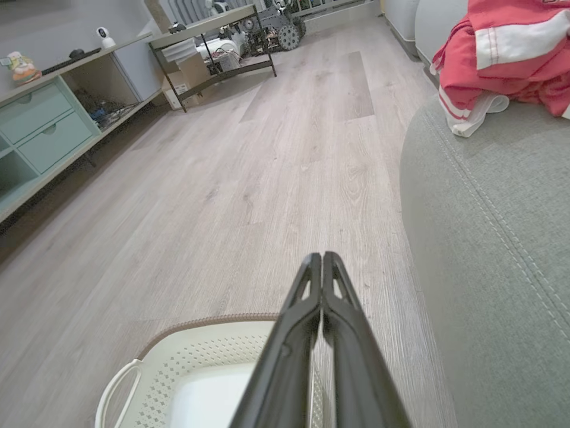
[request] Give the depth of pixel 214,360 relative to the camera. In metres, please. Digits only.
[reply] 0.548
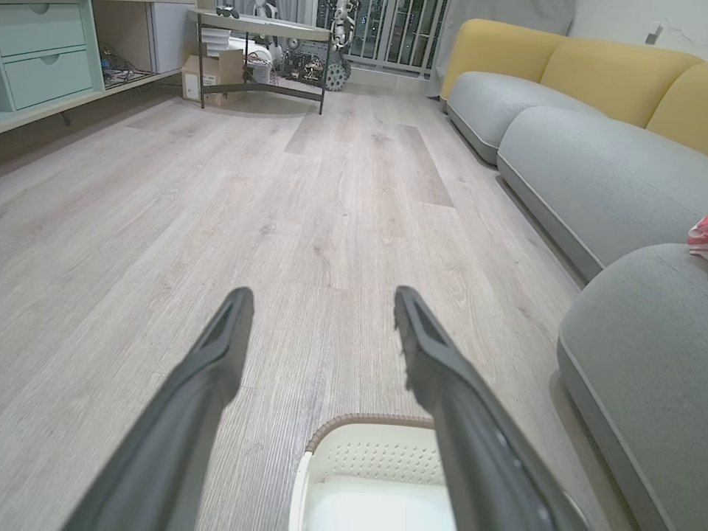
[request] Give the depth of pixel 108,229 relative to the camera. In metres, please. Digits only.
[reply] 0.944
